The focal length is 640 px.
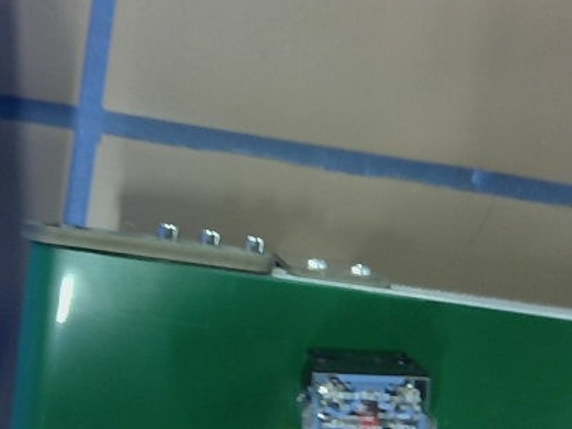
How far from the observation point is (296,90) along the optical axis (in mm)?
272

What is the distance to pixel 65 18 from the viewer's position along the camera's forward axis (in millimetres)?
264

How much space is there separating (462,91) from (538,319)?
11.1 centimetres

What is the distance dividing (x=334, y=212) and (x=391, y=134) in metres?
0.041

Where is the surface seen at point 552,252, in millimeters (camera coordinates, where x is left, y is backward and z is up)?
(-114, -281, -16)

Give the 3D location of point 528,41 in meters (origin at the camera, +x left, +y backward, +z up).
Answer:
(-0.101, -0.278, 0.072)

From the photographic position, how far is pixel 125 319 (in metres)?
0.195

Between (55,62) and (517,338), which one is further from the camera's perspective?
(55,62)

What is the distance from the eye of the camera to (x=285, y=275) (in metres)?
0.201

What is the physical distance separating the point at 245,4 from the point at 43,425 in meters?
0.181

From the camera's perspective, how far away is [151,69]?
0.267 meters

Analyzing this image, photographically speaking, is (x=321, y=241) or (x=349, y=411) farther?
(x=321, y=241)

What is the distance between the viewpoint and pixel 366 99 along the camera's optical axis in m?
0.274

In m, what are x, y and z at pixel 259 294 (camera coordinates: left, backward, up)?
(0.008, -0.199, -0.025)

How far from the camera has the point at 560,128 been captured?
0.919 feet

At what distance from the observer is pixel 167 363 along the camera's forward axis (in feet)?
0.646

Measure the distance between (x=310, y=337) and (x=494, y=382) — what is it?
0.061 metres

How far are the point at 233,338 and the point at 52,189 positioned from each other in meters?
0.116

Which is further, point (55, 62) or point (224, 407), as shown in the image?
point (55, 62)

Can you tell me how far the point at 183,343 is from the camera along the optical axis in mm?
197

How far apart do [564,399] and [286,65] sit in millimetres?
164
